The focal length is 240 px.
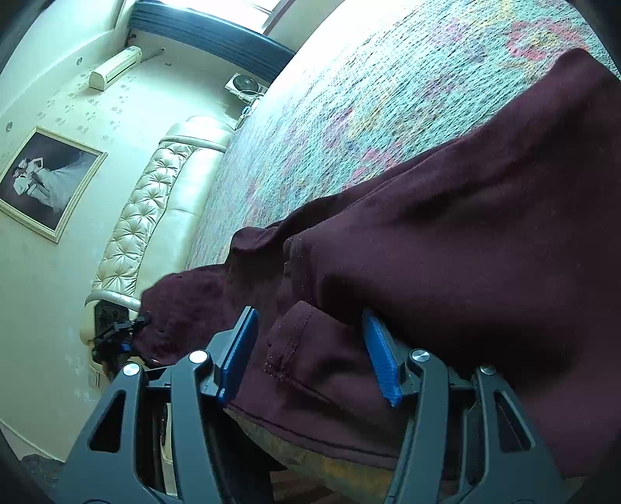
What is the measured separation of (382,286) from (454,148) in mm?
70

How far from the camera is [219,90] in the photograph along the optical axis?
204.2 cm

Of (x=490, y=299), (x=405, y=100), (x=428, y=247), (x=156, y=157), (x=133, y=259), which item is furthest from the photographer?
(x=156, y=157)

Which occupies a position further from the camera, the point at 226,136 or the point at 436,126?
the point at 226,136

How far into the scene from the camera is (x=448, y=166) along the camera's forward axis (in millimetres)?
87

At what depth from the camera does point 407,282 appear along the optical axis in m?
0.090

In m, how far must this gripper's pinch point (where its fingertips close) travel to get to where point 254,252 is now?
0.129

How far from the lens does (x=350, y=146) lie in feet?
0.649

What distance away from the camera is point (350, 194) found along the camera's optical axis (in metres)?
0.158

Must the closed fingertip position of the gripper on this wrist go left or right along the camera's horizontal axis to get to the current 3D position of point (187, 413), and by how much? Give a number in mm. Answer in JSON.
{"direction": "left", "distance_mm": 34}

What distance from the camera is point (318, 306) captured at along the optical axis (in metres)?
0.131

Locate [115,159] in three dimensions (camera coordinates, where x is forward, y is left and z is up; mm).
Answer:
(1322, 1569, 748)

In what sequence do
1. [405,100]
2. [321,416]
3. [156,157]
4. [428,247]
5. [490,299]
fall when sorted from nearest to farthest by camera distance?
[490,299], [428,247], [321,416], [405,100], [156,157]

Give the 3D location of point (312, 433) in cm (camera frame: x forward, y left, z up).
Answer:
(10.8, -0.1, -10.4)

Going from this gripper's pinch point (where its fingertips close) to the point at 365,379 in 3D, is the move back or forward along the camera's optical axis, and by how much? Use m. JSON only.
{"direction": "back", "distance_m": 0.030}

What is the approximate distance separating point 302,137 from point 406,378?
0.327m

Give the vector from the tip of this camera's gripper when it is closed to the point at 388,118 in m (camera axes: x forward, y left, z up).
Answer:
(0.033, -0.061, 0.143)

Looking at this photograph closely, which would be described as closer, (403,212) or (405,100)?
(403,212)

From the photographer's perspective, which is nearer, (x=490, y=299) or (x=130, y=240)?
(x=490, y=299)

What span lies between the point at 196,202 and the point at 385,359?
1490mm

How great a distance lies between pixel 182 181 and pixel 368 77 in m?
1.478

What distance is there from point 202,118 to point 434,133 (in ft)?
6.833

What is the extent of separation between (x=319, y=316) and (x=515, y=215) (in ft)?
0.341

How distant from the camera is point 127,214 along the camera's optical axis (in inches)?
45.17

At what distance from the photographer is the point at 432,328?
0.079 m

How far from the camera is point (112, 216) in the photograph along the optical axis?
124.5 cm

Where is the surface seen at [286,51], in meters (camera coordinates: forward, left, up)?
(1.953, 0.277, 2.250)
